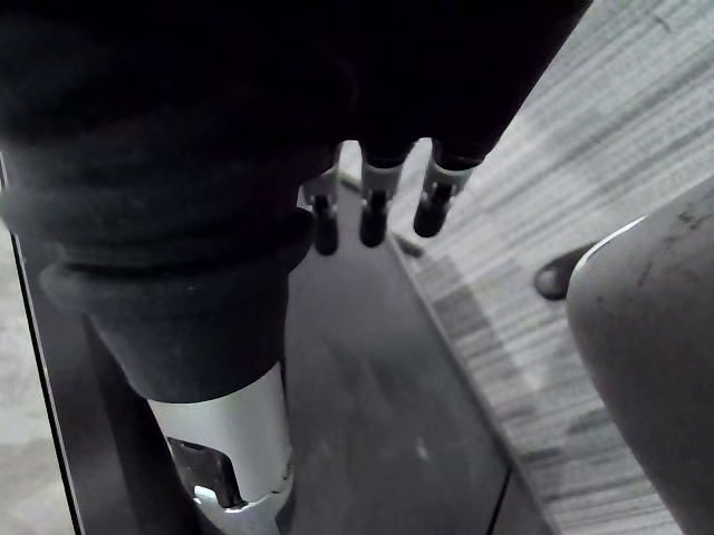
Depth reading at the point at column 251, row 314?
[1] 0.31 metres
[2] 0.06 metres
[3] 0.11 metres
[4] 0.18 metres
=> [2] 0.06 metres
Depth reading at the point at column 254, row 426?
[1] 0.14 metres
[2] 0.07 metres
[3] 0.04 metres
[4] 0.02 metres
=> [2] 0.07 metres
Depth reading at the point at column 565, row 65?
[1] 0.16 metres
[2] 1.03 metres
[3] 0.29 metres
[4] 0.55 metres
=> [4] 0.55 metres
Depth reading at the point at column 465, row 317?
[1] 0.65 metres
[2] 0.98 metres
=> [1] 0.65 metres
